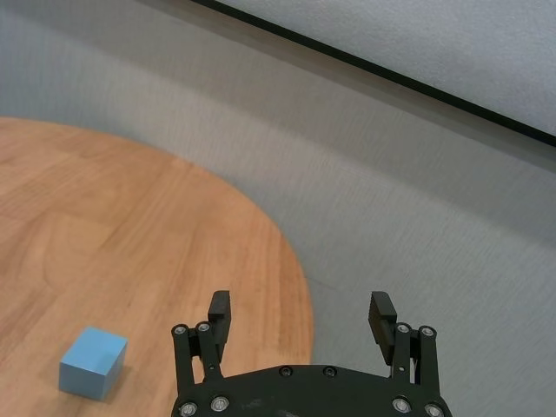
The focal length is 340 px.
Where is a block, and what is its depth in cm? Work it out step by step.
Pixel: (91, 364)
Edges: (64, 354), (119, 372)
Apparent size = √((119 − 64)² + (372 − 354)²) = 58 px
True size ≈ 3.8 cm
Distance from the camera = focal length × true size / apparent size = 340 × 3.8 / 58 = 22.3 cm
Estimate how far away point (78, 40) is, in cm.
56.2
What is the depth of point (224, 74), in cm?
52.2
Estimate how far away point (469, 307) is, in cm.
56.3
